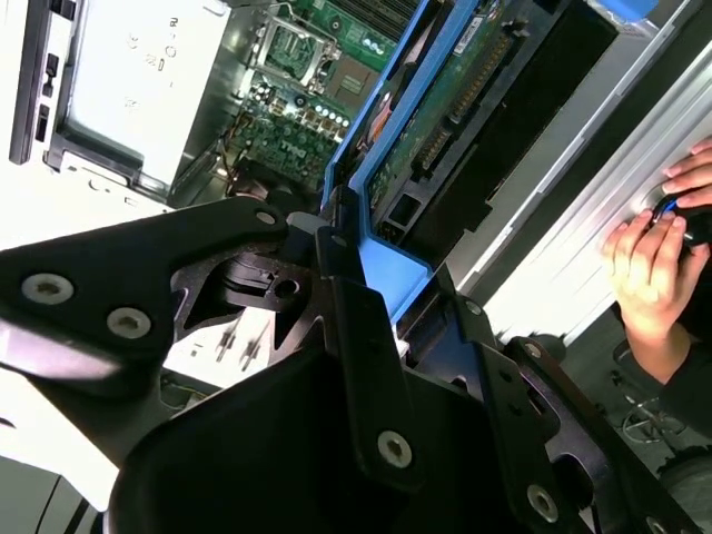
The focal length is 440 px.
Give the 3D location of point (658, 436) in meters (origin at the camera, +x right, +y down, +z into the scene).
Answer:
(1.195, 0.677, 1.715)

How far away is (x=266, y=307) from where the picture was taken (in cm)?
11.1

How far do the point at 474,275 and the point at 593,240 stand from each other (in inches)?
10.46

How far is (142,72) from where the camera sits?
280mm

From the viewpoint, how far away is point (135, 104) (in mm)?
290

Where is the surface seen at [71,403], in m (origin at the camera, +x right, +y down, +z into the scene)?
(-0.041, 0.020, 0.064)

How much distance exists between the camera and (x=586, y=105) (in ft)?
1.016

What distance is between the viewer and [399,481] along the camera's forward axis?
0.062 metres

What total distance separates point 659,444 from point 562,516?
210.6cm

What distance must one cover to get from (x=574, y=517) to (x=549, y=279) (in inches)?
20.74

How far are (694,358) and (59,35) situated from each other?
2.617 ft

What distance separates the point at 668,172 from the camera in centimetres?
47.6

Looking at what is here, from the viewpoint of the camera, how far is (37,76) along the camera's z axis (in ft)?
0.887

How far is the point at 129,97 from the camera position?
28.8 centimetres

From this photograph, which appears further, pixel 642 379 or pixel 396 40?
pixel 642 379

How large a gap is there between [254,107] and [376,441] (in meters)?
0.414

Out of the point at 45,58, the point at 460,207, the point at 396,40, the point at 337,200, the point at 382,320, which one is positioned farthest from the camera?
the point at 396,40

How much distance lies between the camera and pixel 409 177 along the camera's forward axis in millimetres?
130

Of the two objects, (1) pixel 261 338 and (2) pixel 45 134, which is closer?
(2) pixel 45 134

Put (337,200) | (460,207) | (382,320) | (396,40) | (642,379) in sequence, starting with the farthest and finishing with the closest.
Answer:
(642,379) → (396,40) → (337,200) → (460,207) → (382,320)

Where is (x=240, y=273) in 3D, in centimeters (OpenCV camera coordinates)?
(-2.7, 0.2, 10.3)

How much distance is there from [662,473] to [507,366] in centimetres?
195.9

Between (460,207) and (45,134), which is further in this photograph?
(45,134)
